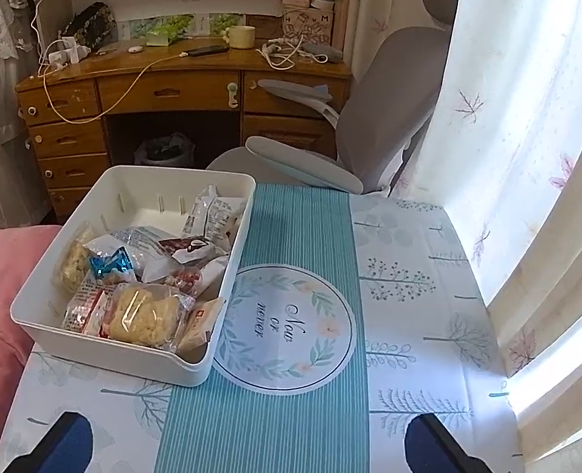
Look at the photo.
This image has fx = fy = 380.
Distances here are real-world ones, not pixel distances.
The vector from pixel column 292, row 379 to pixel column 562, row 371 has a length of 13.4 in.
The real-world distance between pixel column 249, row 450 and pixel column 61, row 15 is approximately 67.1 in.
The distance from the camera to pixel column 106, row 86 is 42.3 in.
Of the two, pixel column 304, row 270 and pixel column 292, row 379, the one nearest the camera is pixel column 292, row 379.
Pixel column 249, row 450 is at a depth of 13.3 in.
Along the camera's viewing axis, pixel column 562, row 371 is 13.6 in out.
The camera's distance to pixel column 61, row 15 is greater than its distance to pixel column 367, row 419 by 31.0 in.
